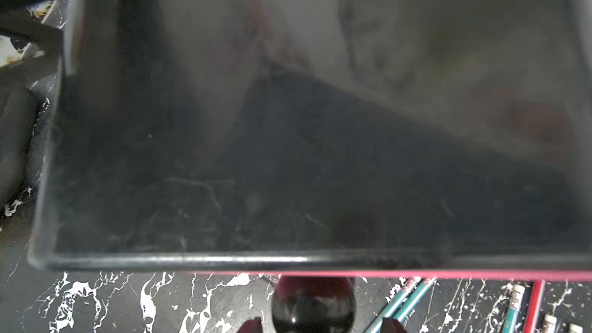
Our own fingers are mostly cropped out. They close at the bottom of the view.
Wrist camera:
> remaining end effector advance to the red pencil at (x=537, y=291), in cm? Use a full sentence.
To be level with the red pencil at (x=537, y=291), the gripper must still advance 9.4 centimetres.
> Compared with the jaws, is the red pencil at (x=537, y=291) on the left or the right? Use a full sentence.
In the photo, the red pencil at (x=537, y=291) is found to the right of the gripper.
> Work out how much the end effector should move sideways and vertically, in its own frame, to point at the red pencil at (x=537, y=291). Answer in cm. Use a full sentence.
To line the gripper up with the red pencil at (x=537, y=291) in its own frame, it should move 17.9 centimetres right and 8.2 centimetres down.
